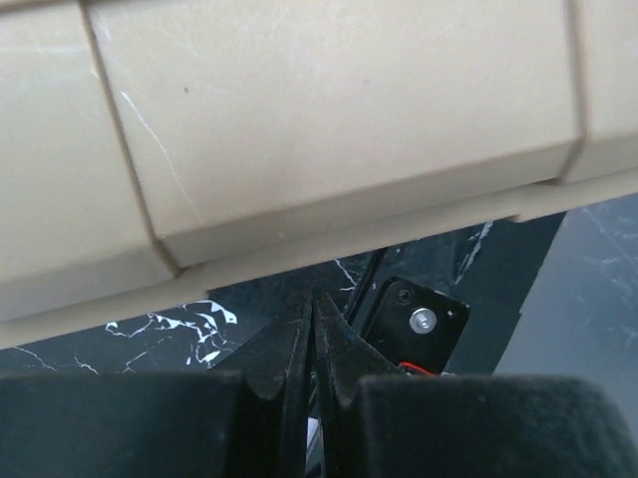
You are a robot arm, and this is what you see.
20 cm: is the spot at pixel x=481, y=281 farther than that from the camera? Answer: yes
Please compare the spot at pixel x=163, y=66 and the spot at pixel x=86, y=350 and say which is nearer to the camera. Answer: The spot at pixel x=163, y=66.
Need to know how much deeper the spot at pixel x=336, y=273 is than the spot at pixel x=328, y=333. Answer: Around 21 cm, I think.
The spot at pixel x=528, y=249 is how far from the camera? Answer: Close to 33 cm.
